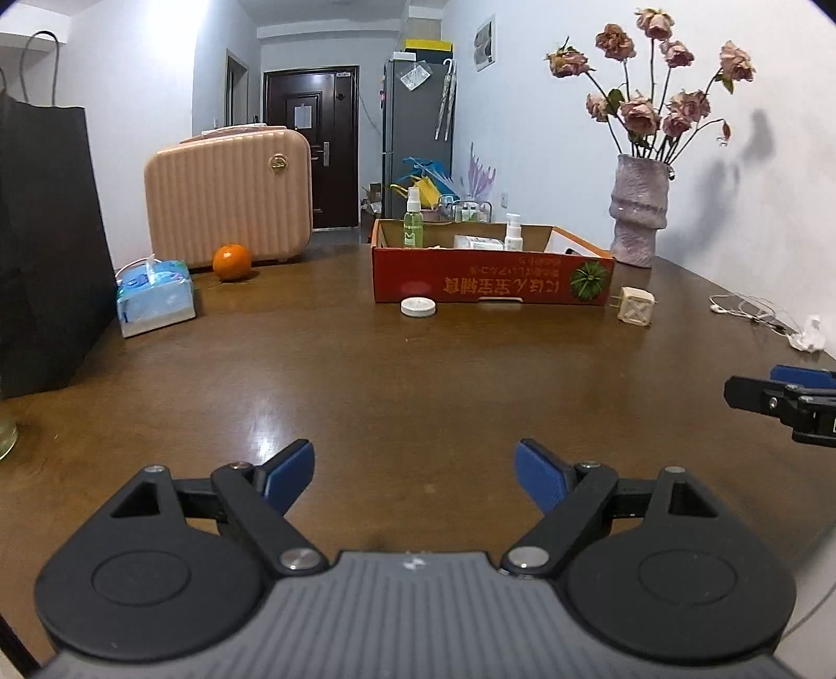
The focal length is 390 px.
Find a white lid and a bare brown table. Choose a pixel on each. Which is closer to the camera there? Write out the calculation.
White lid: pixel (418, 306), depth ≈ 45.3 cm
Bare brown table: pixel (418, 376), depth ≈ 33.7 cm
Depths: 33.7 < 45.3
Closer to the camera: bare brown table
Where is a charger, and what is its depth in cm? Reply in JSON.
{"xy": [635, 307], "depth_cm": 44.6}
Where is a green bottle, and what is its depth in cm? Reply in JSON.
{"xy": [413, 220], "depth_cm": 61.2}
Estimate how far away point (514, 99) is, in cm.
170.8
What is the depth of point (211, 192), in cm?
55.7
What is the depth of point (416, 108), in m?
2.73
